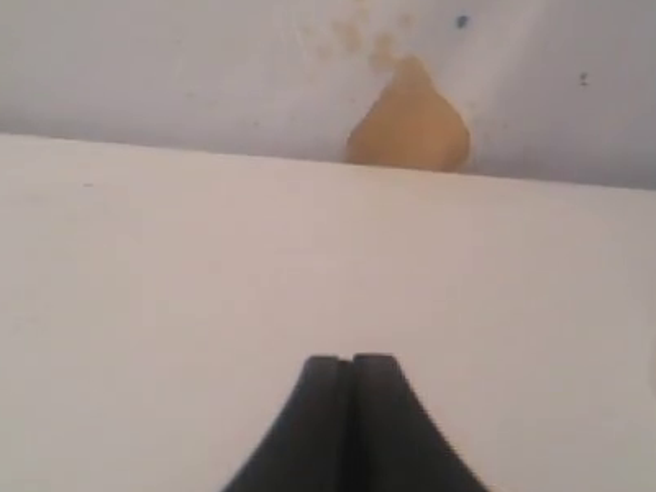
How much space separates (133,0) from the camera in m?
0.683

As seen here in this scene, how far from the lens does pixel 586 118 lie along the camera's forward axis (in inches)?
27.96

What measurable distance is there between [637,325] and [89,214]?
385 mm

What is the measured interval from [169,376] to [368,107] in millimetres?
362

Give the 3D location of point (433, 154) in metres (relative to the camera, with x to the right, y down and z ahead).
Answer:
(0.097, -0.084, 0.736)

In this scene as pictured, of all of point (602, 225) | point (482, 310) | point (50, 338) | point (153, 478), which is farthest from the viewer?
point (602, 225)

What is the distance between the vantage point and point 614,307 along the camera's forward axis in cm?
53.6

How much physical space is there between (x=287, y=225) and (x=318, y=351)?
160 mm

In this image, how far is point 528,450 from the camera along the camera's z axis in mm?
408

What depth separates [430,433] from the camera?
0.094 meters

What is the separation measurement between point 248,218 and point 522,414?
0.264m

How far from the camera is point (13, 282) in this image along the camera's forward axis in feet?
1.656

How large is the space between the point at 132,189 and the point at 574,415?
0.376m

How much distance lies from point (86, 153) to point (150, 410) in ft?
1.145

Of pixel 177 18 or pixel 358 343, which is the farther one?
pixel 177 18

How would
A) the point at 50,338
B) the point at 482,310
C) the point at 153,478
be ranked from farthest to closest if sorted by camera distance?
1. the point at 482,310
2. the point at 50,338
3. the point at 153,478

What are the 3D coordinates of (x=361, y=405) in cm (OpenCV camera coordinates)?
(0.4, 1.9, 9.9)

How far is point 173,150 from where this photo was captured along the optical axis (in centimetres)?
72.1

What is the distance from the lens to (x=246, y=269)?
0.540 metres

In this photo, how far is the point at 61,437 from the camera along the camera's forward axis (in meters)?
0.391

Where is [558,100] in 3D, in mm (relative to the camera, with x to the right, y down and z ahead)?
(203, -128, 703)

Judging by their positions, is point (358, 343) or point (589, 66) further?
point (589, 66)

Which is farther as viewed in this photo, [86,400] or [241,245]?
[241,245]
